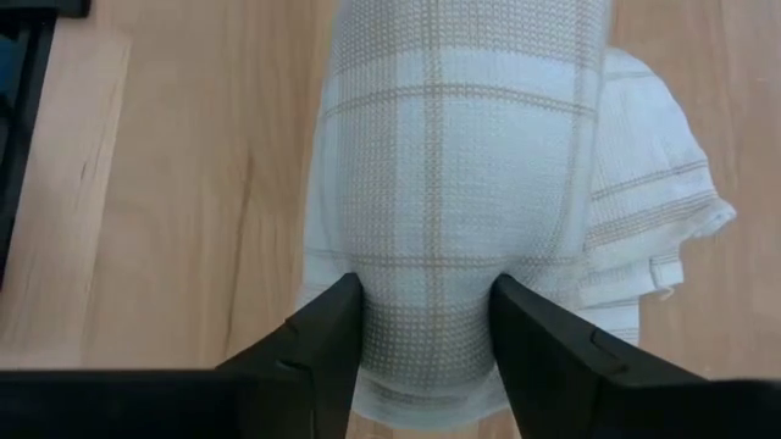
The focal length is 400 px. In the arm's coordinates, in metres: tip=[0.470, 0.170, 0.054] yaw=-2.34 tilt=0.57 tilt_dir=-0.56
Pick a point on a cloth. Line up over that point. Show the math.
Cloth: pixel (467, 189)
Spot straight below the gripper: (431, 288)
Error right in the image ≈ 0.010 m
Error up in the image ≈ 0.022 m
Image right, in the arm's axes = (cos(yaw), sin(yaw)) = (cos(-2.34), sin(-2.34)) = (-0.696, -0.718)
Image up, in the arm's axes = (-sin(yaw), cos(yaw)) = (0.718, -0.696)
Move = error right × image right + error up × image up = 0.010 × (-0.696, -0.718) + 0.022 × (0.718, -0.696) = (0.009, -0.022) m
New position = tip + move = (0.470, 0.170) + (0.009, -0.022) = (0.479, 0.148) m
Length of the move = √(0.009² + (-0.022)²) = 0.024 m
Lined up to begin with (within 0.02 m)? 0.024 ≥ 0.02, so no
